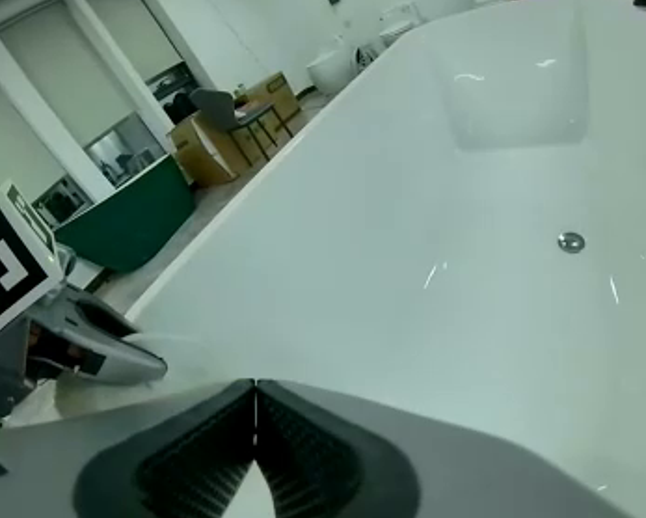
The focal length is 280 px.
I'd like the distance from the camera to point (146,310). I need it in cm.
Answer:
I'd say 26.0 centimeters.
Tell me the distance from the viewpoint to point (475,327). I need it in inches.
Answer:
Close to 22.2 inches.
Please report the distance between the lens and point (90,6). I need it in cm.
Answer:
154.7 centimeters from the camera.
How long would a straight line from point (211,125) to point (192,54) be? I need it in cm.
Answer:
It comes to 130.3 centimeters.
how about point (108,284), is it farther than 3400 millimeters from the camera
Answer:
No
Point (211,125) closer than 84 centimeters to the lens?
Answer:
No
